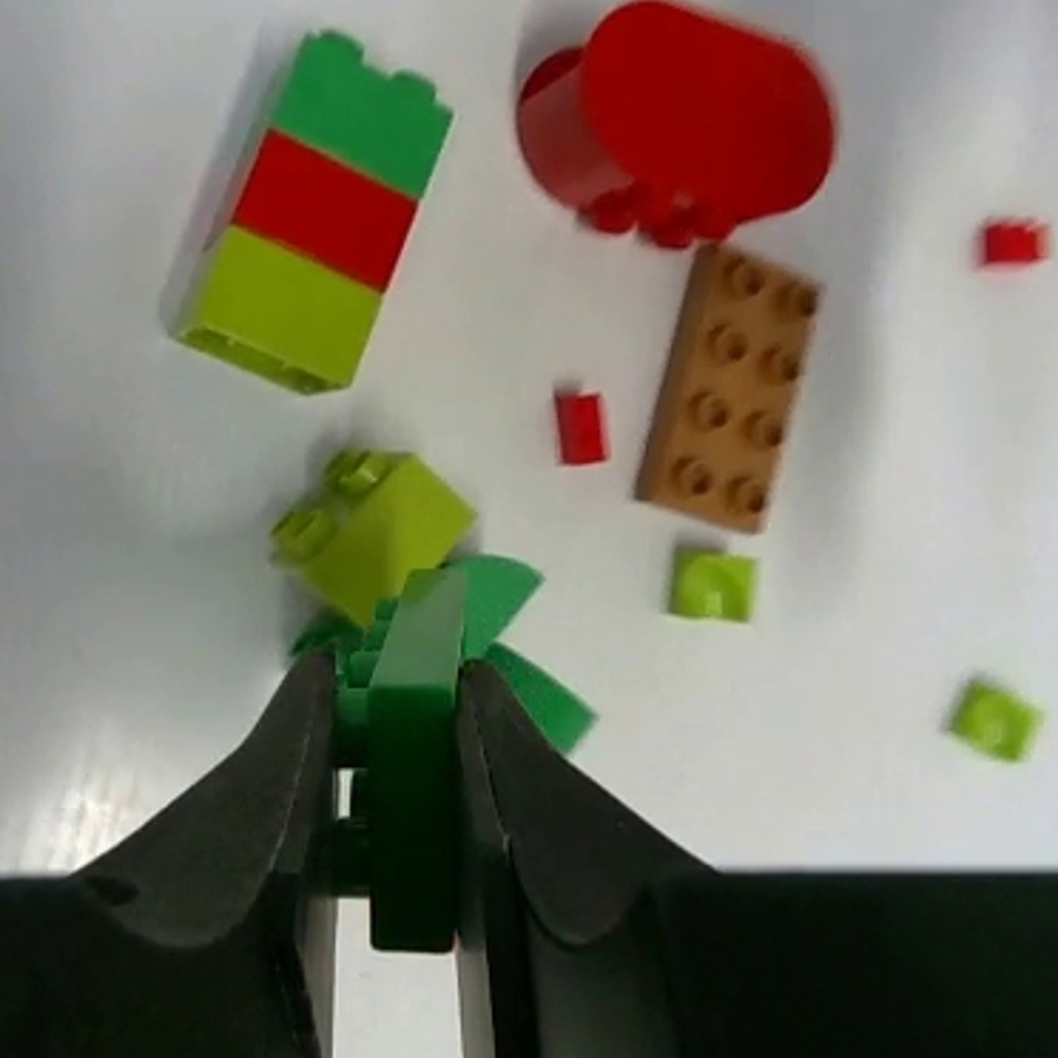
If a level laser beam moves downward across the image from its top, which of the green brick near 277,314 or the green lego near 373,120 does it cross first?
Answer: The green lego
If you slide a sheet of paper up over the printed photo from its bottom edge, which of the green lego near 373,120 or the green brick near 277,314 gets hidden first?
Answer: The green brick
